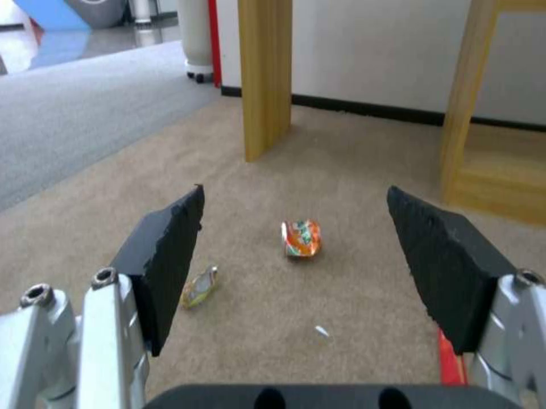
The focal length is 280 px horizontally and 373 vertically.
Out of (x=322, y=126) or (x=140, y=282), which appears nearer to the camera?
(x=140, y=282)

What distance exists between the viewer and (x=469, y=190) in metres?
0.79

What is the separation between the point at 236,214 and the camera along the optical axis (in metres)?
0.83

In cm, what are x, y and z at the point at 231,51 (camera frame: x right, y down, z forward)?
(-25.8, -70.1, 167.6)

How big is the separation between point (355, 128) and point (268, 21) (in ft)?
1.85

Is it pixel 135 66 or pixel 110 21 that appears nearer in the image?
pixel 135 66

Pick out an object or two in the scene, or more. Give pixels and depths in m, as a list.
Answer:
- can [301,238]: 0.681 m

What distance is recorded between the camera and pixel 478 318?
8.4 centimetres

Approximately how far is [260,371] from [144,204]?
0.59 m

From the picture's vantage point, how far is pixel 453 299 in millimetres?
93

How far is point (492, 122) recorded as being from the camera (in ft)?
4.08

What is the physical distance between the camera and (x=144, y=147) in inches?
47.61

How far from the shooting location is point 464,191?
79.6 centimetres

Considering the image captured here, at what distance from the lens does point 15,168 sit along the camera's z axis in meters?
1.09

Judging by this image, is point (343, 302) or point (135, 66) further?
point (135, 66)

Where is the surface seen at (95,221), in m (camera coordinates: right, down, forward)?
(-0.530, 0.038, 0.814)

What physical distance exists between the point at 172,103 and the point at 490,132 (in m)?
1.62

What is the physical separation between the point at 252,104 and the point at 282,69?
271 millimetres
